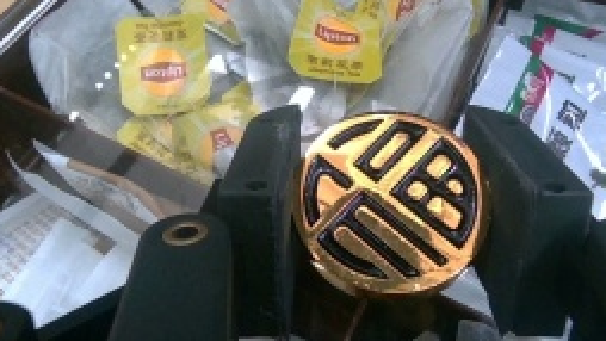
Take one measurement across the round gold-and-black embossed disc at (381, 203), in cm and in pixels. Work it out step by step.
True size ≈ 2.9 cm
Edge pixels: (299, 203), (483, 203)
Apparent size = 483 - 299 = 184 px
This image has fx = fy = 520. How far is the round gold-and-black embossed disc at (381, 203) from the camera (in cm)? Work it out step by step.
Depth = focal length · true size / apparent size = 520 · 2.9 / 184 = 8.2 cm
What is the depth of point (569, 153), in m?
0.132
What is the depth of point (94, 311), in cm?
6.8
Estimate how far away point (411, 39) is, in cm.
15.7
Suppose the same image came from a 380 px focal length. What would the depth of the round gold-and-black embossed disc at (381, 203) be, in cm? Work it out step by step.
Depth = focal length · true size / apparent size = 380 · 2.9 / 184 = 6.0 cm
